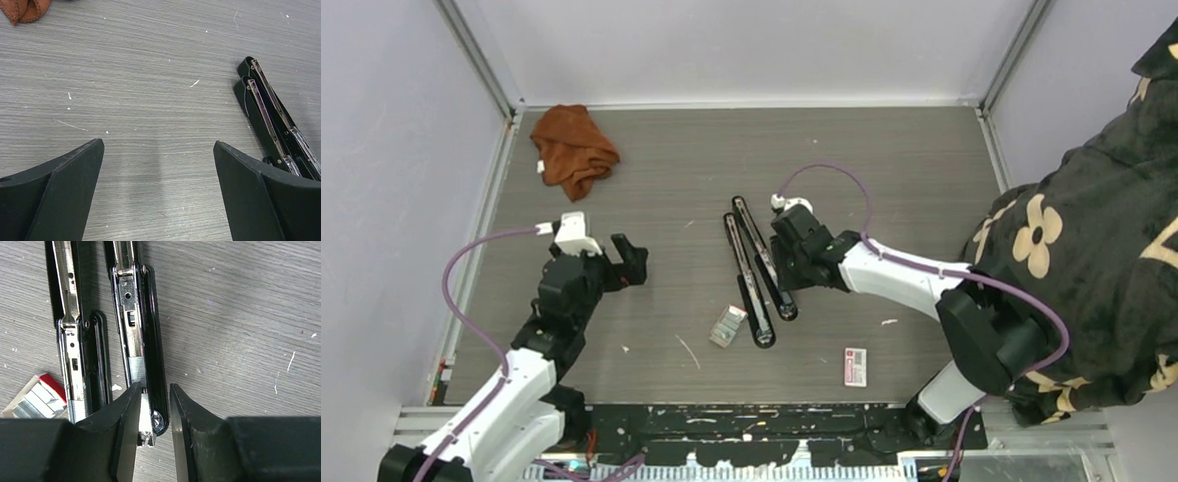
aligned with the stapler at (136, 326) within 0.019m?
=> No
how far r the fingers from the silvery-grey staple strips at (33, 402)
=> Close to 0.137m.
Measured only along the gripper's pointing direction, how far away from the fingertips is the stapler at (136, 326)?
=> Around 0.028m to go.
